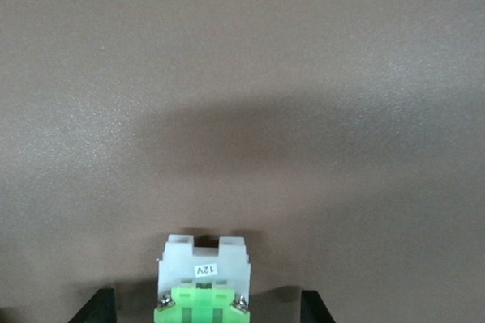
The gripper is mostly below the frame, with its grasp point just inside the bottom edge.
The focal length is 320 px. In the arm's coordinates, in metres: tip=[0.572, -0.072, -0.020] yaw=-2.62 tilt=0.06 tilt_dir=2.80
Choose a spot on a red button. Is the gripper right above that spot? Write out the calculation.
Red button: pixel (203, 319)
Spot straight below the gripper: (208, 307)
Error right in the image ≈ 0.001 m
Error up in the image ≈ 0.017 m, ignoring height (the point only appears below the landing spot because of the viewpoint)
Image right, in the arm's axes = (cos(yaw), sin(yaw)) = (cos(-2.62), sin(-2.62)) = (-0.867, -0.498)
Image up, in the arm's axes = (-sin(yaw), cos(yaw)) = (0.498, -0.867)
Move = error right · image right + error up · image up = 0.001 · (-0.867, -0.498) + 0.017 · (0.498, -0.867) = (0.008, -0.015) m
Goal = tip + move = (0.572, -0.072) + (0.008, -0.015) = (0.580, -0.087) m
Distance to move = √(0.008² + (-0.015)²) = 0.017 m
Lined up (within 0.02 m)? 0.017 < 0.02, so yes
